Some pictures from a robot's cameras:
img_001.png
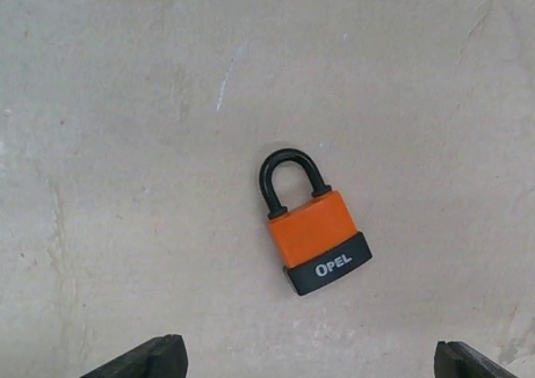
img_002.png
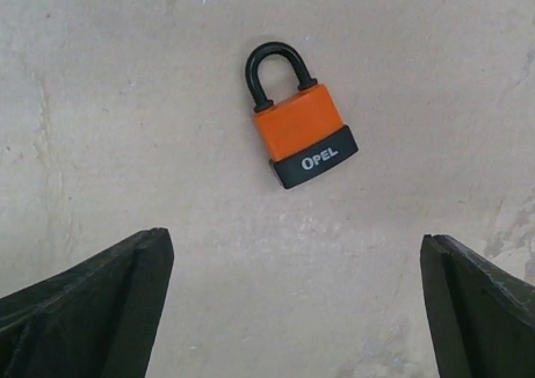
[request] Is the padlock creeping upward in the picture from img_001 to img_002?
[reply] Yes.
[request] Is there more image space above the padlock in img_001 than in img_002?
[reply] Yes.
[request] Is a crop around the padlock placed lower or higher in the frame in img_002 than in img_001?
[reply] Higher.
